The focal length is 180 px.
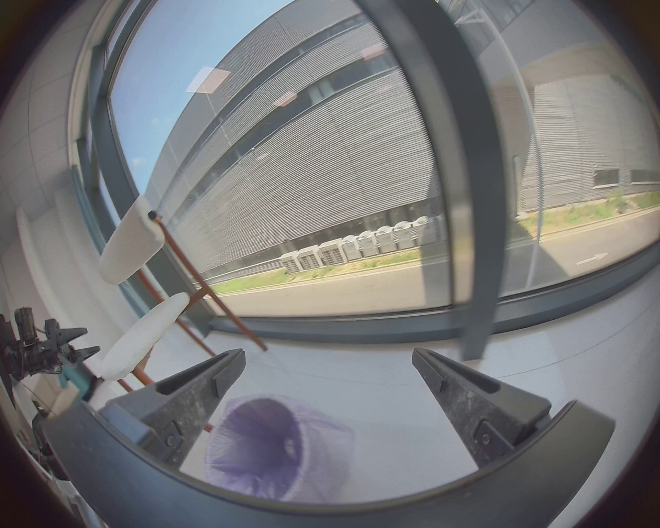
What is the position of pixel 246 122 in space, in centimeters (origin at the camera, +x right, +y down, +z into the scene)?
(-22.8, -39.0, 38.2)

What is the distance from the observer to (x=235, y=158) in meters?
0.46

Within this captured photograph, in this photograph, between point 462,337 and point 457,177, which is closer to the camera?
point 457,177

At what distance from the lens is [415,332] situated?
0.49 meters

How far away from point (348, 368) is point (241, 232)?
0.61 m

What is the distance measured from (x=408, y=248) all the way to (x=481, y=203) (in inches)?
10.10

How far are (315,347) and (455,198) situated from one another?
0.66 m

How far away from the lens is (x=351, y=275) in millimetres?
565

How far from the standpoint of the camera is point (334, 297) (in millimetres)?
647

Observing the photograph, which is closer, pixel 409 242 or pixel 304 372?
pixel 409 242

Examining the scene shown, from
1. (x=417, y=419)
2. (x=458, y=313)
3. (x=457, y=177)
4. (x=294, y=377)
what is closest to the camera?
(x=457, y=177)

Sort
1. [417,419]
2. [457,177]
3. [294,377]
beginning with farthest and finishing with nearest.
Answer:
[294,377] → [417,419] → [457,177]

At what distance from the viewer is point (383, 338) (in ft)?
1.78

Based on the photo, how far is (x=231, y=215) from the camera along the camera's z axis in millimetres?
592

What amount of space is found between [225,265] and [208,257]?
0.438 feet

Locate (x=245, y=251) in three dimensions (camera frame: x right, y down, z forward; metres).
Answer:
(-0.336, -0.052, 0.674)

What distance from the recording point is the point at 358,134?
33.1 cm

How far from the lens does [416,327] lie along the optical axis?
1.622ft

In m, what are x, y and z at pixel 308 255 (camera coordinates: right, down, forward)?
(-0.066, -0.031, 0.577)

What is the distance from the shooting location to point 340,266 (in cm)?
55.8

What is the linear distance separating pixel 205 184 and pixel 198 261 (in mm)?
520

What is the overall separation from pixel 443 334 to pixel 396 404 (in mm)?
239
